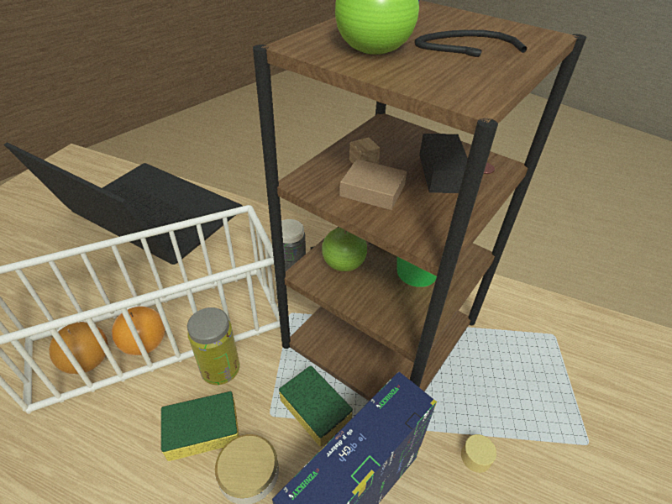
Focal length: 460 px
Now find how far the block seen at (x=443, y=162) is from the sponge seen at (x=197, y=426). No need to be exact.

Roughly 50 centimeters.

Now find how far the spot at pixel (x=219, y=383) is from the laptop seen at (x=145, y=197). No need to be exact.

Roughly 54 centimeters.

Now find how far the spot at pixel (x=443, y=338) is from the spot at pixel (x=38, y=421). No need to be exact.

Roughly 66 centimeters.

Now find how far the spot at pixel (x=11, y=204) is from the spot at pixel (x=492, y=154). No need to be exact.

Roughly 107 centimeters.

